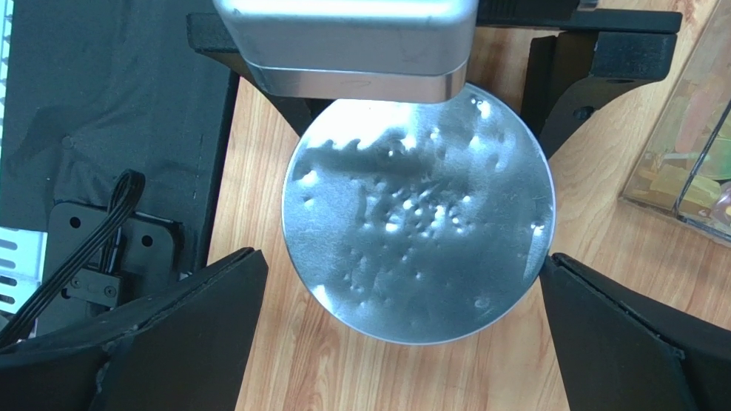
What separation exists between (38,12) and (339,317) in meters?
0.232

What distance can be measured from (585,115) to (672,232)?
110 mm

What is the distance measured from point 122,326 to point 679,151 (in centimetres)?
23.4

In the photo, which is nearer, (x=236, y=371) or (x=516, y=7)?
(x=516, y=7)

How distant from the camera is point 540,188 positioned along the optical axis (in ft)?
0.459

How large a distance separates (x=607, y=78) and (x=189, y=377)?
0.127 m

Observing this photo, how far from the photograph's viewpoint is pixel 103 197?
0.265 m

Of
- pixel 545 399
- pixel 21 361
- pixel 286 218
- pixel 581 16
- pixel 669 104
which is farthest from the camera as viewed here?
pixel 545 399

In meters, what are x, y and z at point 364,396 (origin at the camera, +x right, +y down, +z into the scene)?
(0.000, 0.106, 0.265)

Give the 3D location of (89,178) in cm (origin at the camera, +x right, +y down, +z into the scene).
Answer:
(-14.6, -1.4, 26.4)

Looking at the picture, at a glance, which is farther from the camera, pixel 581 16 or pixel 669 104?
pixel 669 104

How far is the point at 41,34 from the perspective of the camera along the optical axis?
25.7cm

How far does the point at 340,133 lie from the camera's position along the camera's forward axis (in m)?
0.147

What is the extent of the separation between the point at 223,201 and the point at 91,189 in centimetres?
7.0

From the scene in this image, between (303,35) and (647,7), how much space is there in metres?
0.212

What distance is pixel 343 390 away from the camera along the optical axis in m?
0.266

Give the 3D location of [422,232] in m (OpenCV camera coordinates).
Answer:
(0.018, 0.008, 0.146)

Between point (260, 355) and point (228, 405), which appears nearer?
point (228, 405)

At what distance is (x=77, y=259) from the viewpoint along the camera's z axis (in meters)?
0.271

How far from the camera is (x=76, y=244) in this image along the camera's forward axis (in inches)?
10.61

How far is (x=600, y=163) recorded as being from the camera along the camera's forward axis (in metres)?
0.230

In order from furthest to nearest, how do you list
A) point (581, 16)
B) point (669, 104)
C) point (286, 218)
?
point (669, 104) > point (286, 218) > point (581, 16)

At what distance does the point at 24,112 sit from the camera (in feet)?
0.867
